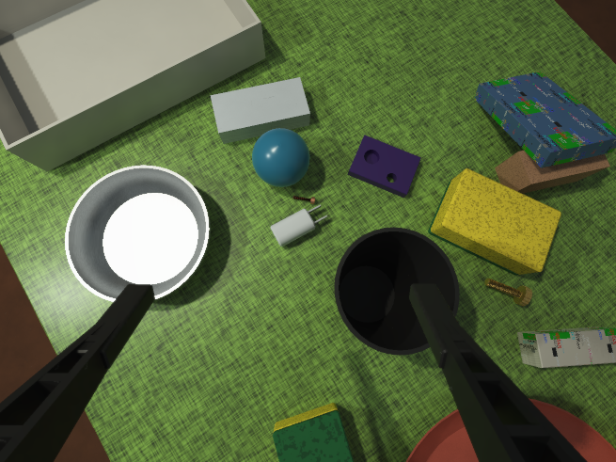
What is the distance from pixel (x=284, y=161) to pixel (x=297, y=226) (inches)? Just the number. 2.5
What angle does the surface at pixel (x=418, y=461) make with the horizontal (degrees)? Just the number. 37
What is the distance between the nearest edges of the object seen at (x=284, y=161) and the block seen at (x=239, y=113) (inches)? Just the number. 0.6
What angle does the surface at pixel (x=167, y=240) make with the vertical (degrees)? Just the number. 90
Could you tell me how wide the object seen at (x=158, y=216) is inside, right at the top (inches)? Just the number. 4.9
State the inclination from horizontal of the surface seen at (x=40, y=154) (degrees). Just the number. 90
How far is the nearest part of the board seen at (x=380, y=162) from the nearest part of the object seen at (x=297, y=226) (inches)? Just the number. 1.9
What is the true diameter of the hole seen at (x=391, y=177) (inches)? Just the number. 0.4
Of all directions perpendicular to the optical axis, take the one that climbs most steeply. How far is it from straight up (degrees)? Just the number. 78
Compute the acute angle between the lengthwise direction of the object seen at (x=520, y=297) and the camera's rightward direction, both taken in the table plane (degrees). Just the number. 22
